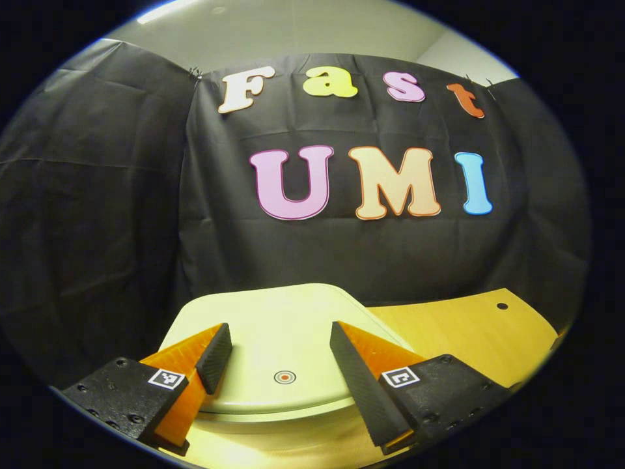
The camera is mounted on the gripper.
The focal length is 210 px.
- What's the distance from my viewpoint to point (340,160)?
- 67.8 cm
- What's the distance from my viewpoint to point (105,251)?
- 35.1 cm
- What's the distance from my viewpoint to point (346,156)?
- 67.5 cm
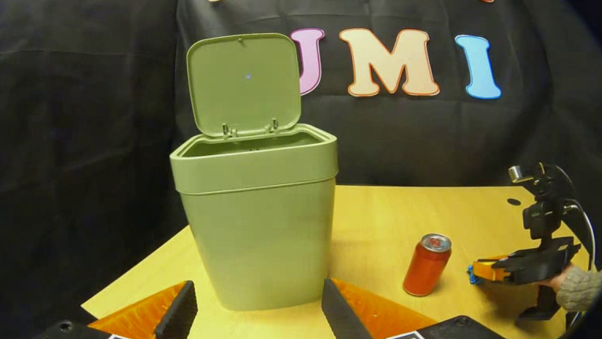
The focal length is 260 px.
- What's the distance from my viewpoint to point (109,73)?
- 54.4 cm
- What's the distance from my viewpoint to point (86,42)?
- 42.0 cm
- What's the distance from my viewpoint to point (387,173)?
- 90.9 cm
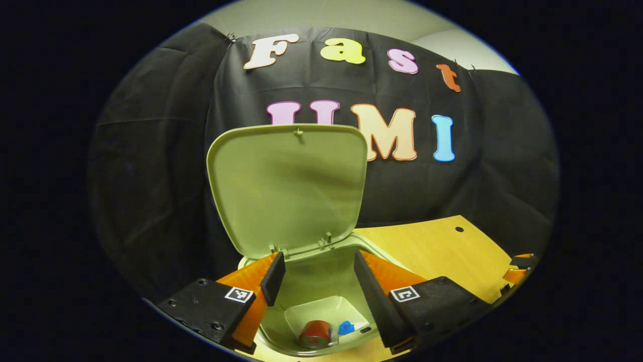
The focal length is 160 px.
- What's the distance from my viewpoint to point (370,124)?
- 63.9 cm
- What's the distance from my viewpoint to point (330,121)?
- 62.5 cm
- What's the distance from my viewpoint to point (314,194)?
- 19.5 cm
